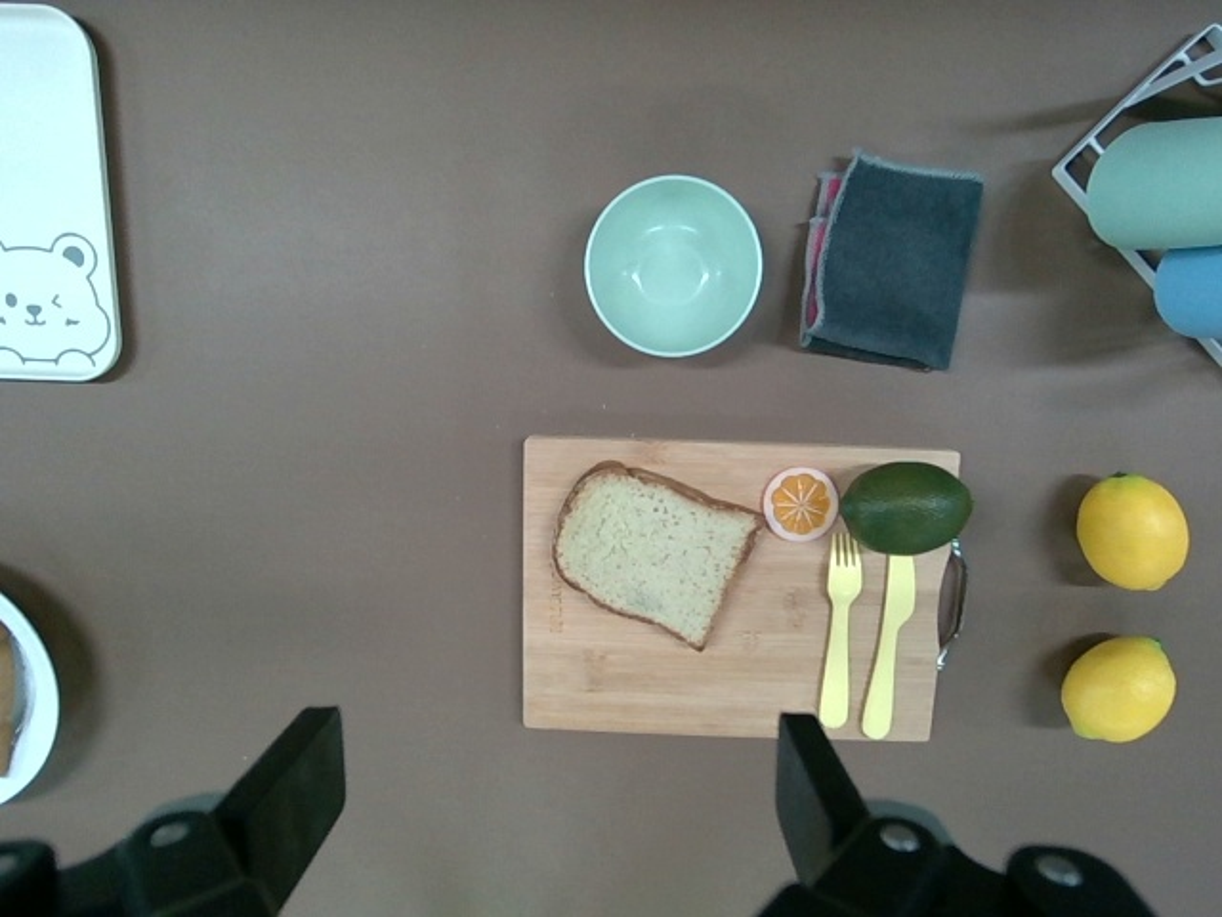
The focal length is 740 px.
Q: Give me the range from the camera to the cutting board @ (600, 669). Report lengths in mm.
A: Close to 591 mm.
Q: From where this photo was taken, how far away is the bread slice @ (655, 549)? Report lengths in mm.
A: Close to 563 mm.
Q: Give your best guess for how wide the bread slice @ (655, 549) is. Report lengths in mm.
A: Just about 140 mm.
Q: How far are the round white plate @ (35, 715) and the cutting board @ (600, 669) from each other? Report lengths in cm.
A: Approximately 46.2 cm.
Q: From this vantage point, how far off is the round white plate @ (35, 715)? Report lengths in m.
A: That's 0.596 m.
